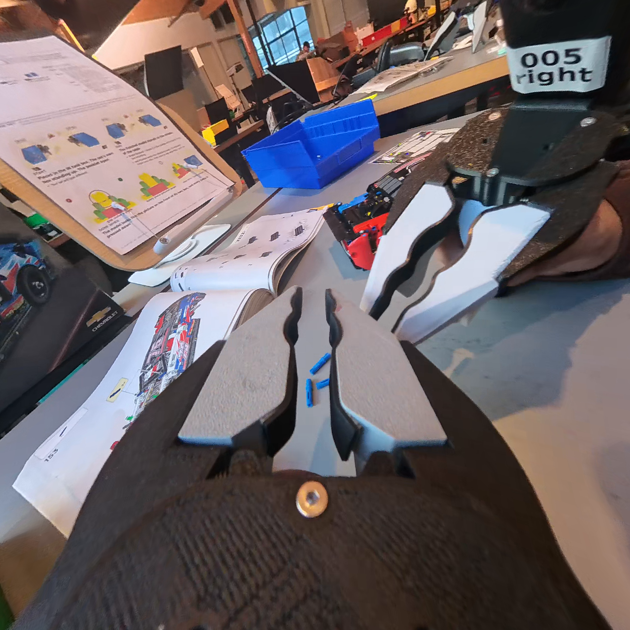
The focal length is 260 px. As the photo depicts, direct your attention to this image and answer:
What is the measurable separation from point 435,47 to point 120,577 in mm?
1061

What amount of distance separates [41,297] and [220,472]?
0.509 metres

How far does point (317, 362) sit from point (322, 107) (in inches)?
38.94

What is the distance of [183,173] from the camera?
514 millimetres

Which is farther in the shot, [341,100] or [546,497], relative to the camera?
[341,100]

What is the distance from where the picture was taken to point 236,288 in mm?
352

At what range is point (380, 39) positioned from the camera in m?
3.980

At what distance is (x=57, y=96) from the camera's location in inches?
17.30

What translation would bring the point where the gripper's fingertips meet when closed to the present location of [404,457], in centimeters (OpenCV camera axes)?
(2.1, 4.8, -9.2)

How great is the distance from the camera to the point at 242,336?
0.097m

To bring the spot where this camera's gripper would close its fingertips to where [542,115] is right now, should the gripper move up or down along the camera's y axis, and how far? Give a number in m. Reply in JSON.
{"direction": "up", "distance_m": 0.090}

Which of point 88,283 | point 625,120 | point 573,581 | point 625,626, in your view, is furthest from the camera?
point 625,120

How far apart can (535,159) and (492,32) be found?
3.028 feet

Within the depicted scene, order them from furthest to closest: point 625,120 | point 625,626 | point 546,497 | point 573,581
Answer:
point 625,120 > point 546,497 > point 625,626 > point 573,581

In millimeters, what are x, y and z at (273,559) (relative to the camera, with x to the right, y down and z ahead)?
(-7, 40, 43)

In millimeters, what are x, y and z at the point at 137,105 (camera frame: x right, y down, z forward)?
(-339, -401, 504)

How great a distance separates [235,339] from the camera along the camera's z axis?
0.095 m

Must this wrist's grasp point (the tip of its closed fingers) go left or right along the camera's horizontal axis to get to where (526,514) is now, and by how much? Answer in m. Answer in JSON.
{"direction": "right", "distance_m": 0.041}

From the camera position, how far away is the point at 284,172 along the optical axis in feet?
2.075

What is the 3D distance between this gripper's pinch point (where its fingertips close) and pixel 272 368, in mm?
77

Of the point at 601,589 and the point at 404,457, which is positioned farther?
the point at 601,589

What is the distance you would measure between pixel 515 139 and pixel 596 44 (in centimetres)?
3.8

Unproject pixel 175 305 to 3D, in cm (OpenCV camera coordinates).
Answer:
(-18.0, -1.2, 34.2)

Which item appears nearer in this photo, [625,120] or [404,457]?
[404,457]

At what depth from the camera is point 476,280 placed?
0.413ft

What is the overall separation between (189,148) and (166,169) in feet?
0.283

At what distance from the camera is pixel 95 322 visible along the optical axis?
44.5cm
